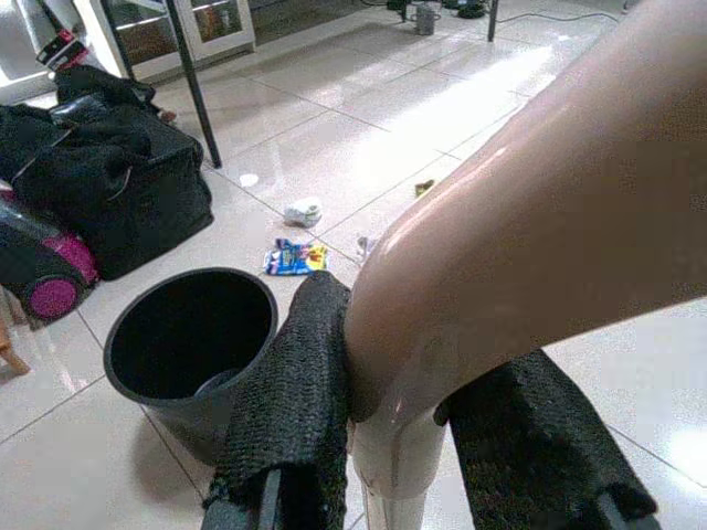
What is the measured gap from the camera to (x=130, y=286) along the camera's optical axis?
1055 mm

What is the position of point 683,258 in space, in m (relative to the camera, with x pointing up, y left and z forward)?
(0.000, -0.046, 0.063)

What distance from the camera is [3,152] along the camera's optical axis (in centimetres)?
91.1

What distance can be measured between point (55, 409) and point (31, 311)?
0.238 metres

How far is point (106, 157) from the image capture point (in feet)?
3.046

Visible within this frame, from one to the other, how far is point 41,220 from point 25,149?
0.480 ft

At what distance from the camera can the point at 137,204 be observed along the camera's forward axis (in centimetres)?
101.6

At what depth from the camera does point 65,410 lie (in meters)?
0.832

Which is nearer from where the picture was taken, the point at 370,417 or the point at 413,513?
the point at 370,417

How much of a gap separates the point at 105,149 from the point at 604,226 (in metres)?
1.060

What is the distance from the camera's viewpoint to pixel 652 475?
0.679 metres

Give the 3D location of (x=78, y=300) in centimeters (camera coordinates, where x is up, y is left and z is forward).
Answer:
(-9.2, 62.8, 101.7)

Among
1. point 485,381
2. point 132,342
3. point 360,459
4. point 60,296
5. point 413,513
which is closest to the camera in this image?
point 485,381

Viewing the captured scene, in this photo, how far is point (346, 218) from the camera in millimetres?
1179

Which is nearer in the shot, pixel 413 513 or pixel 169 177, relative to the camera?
pixel 413 513

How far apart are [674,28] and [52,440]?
99.7 centimetres

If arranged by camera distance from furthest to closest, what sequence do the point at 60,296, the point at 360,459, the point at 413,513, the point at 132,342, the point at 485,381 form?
the point at 60,296 > the point at 132,342 > the point at 413,513 > the point at 360,459 > the point at 485,381

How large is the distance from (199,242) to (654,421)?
1035 millimetres

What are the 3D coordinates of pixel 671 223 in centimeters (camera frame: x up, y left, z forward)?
(0.5, -4.3, 6.1)

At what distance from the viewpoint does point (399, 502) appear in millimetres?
108

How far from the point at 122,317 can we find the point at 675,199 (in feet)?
2.348

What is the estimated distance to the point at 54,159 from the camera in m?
0.898

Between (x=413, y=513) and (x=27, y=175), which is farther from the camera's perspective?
(x=27, y=175)
